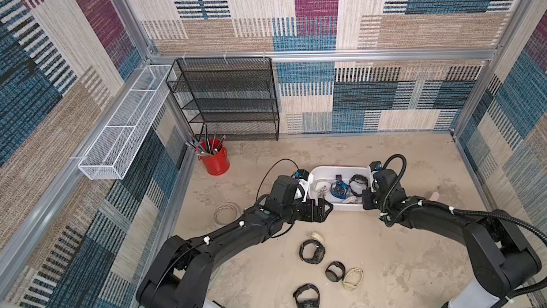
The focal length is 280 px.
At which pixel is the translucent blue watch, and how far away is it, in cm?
(341, 190), 103.7 cm
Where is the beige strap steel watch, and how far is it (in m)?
(316, 236), 0.886 m
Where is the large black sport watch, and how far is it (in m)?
(319, 255), 0.856 m
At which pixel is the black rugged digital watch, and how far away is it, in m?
(357, 178), 1.024 m
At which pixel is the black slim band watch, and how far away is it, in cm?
(335, 271), 86.6 cm
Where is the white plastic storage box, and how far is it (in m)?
(332, 185), 1.025 m
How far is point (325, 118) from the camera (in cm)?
121.0
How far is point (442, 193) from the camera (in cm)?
104.8
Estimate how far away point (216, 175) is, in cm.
110.4
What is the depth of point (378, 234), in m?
0.938
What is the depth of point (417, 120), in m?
1.232
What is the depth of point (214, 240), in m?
0.516
